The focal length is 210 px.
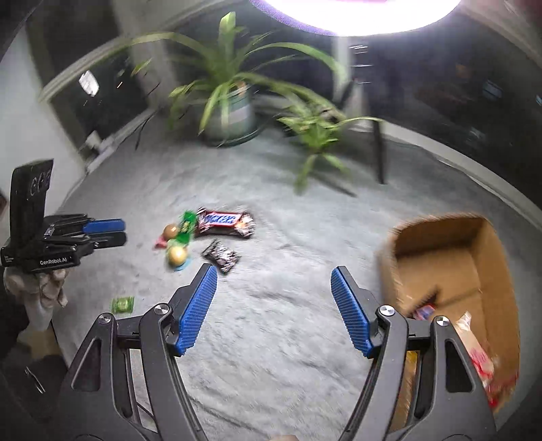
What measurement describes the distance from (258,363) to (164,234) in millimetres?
222

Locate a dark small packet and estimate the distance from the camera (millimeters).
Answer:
[221,254], 260 millimeters

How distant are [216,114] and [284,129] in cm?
14.3

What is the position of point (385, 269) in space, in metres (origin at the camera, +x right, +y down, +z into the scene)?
(0.119, 0.058, 0.191)

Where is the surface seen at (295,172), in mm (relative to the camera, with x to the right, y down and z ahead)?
(39, -67, 335)

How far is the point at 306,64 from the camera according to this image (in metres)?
0.368

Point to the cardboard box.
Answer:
(450, 271)

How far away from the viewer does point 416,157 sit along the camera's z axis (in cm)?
31.8

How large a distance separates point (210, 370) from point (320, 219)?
0.235 meters

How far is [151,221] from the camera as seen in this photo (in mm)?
323

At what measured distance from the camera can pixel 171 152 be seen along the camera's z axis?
17.75 inches

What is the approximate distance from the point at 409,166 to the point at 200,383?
0.449 m

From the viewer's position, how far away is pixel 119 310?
0.746ft

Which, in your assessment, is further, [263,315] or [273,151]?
[273,151]

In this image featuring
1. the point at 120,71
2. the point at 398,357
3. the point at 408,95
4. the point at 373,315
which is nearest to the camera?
the point at 398,357

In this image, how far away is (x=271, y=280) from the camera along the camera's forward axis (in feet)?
0.772

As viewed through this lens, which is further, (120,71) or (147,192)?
(120,71)

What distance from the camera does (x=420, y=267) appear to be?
0.662ft

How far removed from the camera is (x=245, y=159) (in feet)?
1.238
